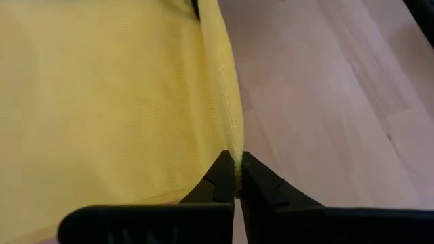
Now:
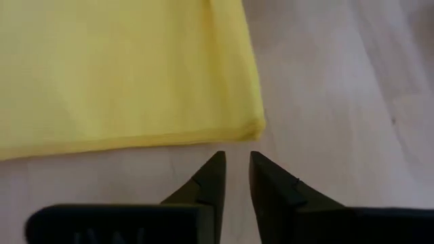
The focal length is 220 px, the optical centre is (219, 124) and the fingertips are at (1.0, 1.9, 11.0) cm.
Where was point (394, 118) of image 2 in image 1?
[389, 134]
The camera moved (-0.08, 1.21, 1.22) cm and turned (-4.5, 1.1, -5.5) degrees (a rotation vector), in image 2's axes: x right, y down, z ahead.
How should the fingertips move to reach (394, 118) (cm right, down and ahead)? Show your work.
Match in image 1: (389, 134)
Lens distortion: small, but the parallax is too slight for a reliable depth
Depth by eye ≈ 16.4 cm
Right of the camera ≈ 13.2 cm
Down from the camera ≈ -0.4 cm
Offset = (right, down, depth) − fingertips = (13.2, -0.4, 16.4) − (1.0, 1.9, 11.0) = (12.2, -2.3, 5.4) cm
If I closed now, would that point be between the fingertips? no
